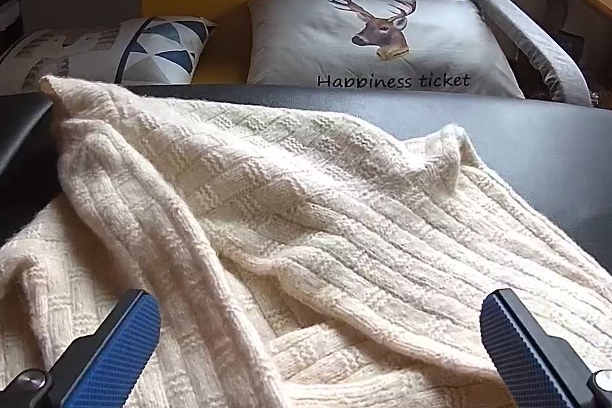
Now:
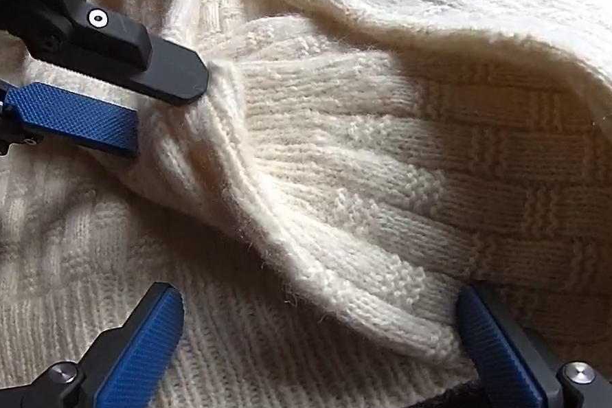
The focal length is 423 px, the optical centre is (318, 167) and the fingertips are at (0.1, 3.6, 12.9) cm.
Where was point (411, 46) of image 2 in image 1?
[437, 367]
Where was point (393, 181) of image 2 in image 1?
out of view
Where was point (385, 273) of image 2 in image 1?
out of view
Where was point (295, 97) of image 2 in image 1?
out of view
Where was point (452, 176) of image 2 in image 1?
out of view
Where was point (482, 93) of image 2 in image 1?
[482, 389]
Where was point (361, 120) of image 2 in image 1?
out of view
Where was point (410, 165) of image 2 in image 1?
out of view
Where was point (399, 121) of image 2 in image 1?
out of view
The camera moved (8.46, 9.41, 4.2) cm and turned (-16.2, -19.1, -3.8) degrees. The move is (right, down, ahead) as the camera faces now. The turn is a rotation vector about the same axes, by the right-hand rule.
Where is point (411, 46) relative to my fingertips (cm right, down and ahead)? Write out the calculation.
Same point in image 1: (437, 367)
Lens distortion: too large to triangulate
Estimated depth ≈ 13.8 cm
Right of the camera ≈ 3.2 cm
Down from the camera ≈ -4.1 cm
Offset = (right, down, depth) - fingertips = (3.2, -4.1, 13.8) - (0.1, 3.6, 12.9) = (3.1, -7.7, 0.9) cm
If I closed now, would that point be between the fingertips? no
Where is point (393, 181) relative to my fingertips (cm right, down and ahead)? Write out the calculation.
Same point in image 1: out of view, so can't triangulate
Estimated depth ≈ 12.3 cm
Right of the camera = (x - centre x) · depth / focal length = (393 - 318) · 12.3 / 423 = 2.2 cm
Down from the camera = (y - centre y) · depth / focal length = (181 - 167) · 12.3 / 423 = 0.4 cm
Offset = (right, down, depth) - fingertips = (2.2, 0.4, 12.3) - (0.1, 3.6, 12.9) = (2.1, -3.2, -0.6) cm
If I closed now, would that point be between the fingertips? no
